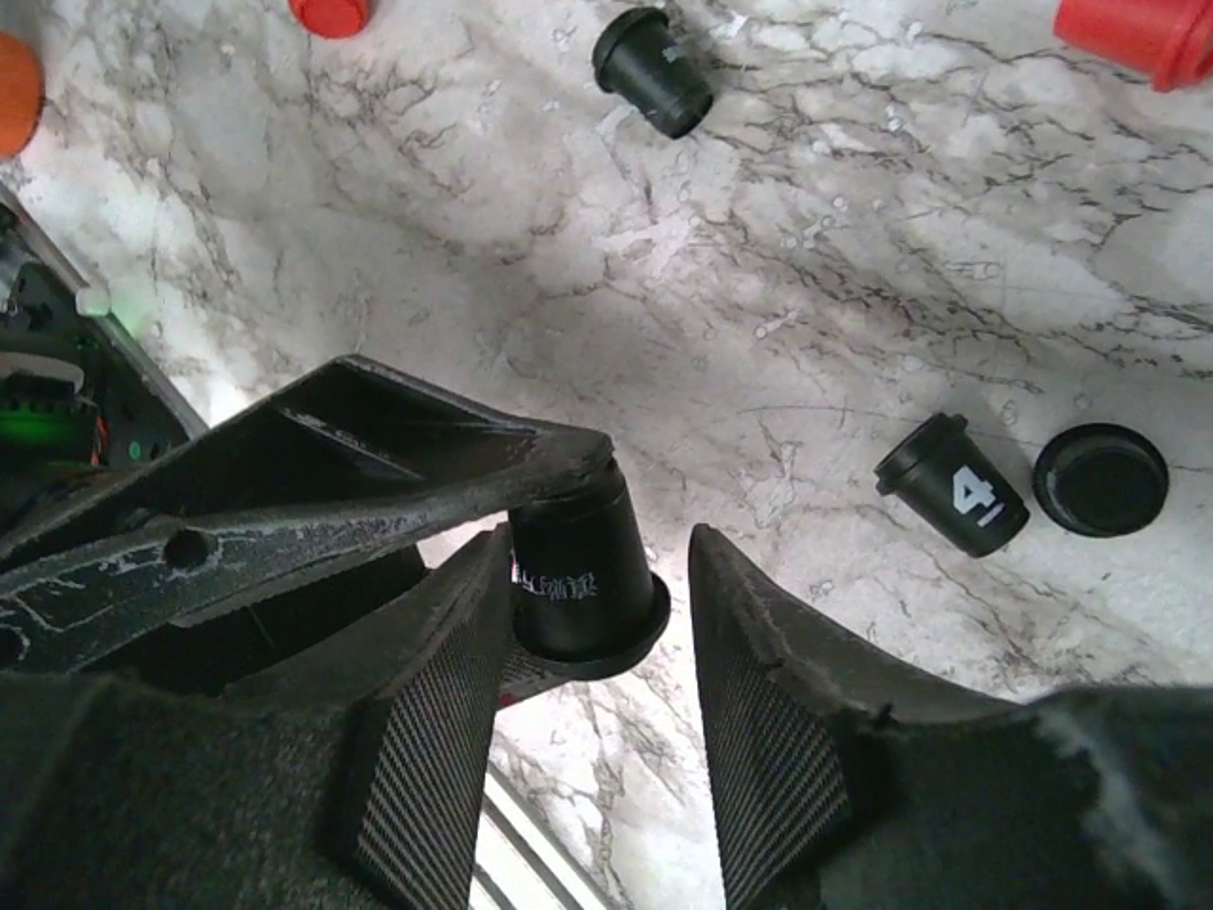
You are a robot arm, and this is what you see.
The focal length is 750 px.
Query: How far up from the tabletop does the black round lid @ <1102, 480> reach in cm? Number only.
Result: 4.3
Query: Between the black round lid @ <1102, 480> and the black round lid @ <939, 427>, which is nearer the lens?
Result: black round lid @ <1102, 480>
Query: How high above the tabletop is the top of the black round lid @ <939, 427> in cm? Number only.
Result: 3.2
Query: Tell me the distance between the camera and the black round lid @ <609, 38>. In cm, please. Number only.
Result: 27.9
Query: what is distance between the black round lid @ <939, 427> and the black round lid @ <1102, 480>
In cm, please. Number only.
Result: 4.8
